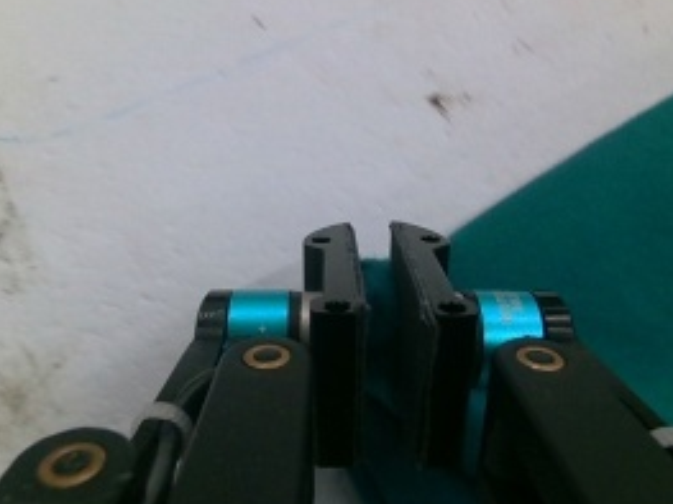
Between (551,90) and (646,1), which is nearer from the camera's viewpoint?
(551,90)

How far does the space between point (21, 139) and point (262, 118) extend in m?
0.059

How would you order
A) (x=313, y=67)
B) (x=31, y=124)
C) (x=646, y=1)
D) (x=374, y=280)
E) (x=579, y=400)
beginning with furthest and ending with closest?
1. (x=646, y=1)
2. (x=313, y=67)
3. (x=31, y=124)
4. (x=374, y=280)
5. (x=579, y=400)

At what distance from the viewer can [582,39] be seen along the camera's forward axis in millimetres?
180

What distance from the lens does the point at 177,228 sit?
127 mm

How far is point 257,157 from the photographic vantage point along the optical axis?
0.140m

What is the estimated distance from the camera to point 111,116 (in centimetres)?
14.1

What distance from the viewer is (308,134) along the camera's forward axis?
0.146 metres

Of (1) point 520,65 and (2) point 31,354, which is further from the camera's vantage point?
(1) point 520,65

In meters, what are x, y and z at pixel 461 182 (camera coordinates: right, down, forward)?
(0.032, -0.018, 0.144)

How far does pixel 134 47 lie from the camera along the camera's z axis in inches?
6.03

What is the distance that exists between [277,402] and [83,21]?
0.139 m

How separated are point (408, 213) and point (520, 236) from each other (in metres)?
0.027

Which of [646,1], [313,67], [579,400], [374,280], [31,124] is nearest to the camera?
[579,400]

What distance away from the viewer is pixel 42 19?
154mm

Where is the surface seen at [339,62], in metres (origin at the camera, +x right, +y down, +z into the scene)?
(0.001, -0.054, 0.160)

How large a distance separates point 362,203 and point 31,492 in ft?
0.323

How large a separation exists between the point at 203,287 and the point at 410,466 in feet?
0.190

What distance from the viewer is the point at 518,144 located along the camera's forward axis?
15.4 cm

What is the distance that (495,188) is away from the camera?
0.145 meters

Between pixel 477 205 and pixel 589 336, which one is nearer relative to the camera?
pixel 589 336

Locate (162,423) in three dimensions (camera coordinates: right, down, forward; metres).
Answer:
(-0.022, 0.021, 0.068)

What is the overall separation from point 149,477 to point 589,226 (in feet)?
0.380
